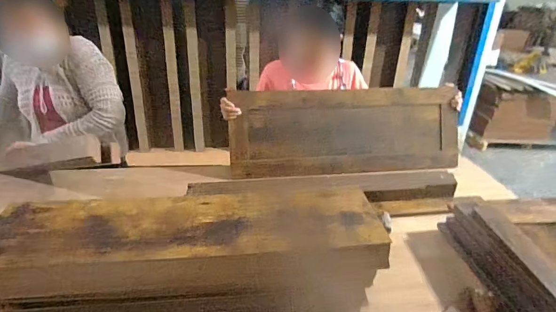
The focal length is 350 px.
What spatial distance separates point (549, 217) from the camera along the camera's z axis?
0.819m

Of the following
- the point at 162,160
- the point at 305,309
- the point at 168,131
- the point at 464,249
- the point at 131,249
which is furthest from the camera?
the point at 168,131

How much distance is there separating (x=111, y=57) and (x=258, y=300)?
194.3 cm

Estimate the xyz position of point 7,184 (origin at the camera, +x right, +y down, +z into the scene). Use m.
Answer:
(-0.976, 0.103, 1.251)

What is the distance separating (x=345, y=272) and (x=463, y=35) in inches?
89.23

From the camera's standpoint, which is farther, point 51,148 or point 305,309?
point 51,148

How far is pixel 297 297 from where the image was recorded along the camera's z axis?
0.709m

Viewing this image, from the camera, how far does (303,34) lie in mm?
2100

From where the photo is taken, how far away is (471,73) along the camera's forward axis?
93.71 inches

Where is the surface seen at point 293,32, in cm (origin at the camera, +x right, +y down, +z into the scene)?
(9.6, -75.1, 210.1)

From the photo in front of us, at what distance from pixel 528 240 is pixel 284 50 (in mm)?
1727

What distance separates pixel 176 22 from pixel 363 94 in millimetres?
1372

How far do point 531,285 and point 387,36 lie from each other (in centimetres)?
188.9

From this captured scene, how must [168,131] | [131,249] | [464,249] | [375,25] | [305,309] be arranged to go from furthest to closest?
1. [168,131]
2. [375,25]
3. [464,249]
4. [305,309]
5. [131,249]

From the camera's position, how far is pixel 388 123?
1286 mm

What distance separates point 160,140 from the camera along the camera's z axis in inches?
95.12

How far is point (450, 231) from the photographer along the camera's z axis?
36.63 inches

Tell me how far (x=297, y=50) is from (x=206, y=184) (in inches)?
53.23

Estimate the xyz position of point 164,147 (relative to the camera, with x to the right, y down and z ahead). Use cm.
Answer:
(-79.7, -6.1, 243.1)

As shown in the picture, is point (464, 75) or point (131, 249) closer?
point (131, 249)

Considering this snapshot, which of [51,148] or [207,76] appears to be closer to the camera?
[51,148]

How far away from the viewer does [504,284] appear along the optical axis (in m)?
0.730

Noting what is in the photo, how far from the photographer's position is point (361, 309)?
72.1cm
